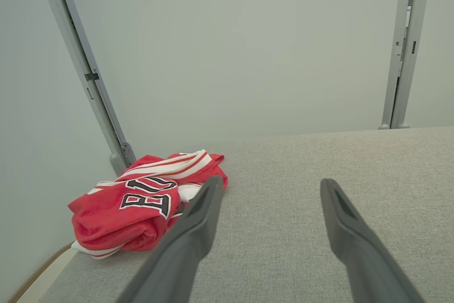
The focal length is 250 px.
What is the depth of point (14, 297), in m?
0.466
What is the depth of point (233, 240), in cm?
27.5
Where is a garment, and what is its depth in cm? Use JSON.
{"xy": [127, 212], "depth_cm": 25.0}
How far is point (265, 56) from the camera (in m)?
0.772
